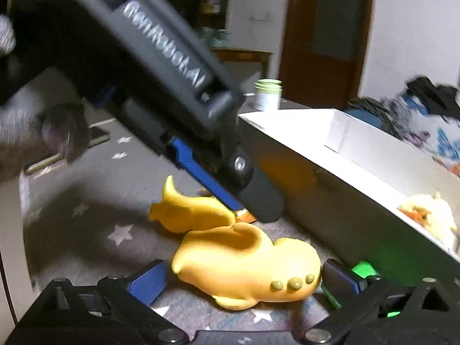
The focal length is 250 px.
<question>For a viewer looking at a mirror reflection of this photo, which item sits on the left-hand side, the dark phone at pixel (99, 136) or the yellow plush at pixel (236, 264)?
[A] the dark phone
[B] the yellow plush</question>
<answer>B</answer>
<question>If you trim the photo inward from its right edge, which gets cut off first, the dark phone at pixel (99, 136) or the yellow plush at pixel (236, 264)?
[A] the yellow plush
[B] the dark phone</question>
<answer>A</answer>
<question>When painting this scene from back to front, would the dark phone at pixel (99, 136) be painted after the yellow plush at pixel (236, 264)?
[A] no
[B] yes</question>
<answer>A</answer>
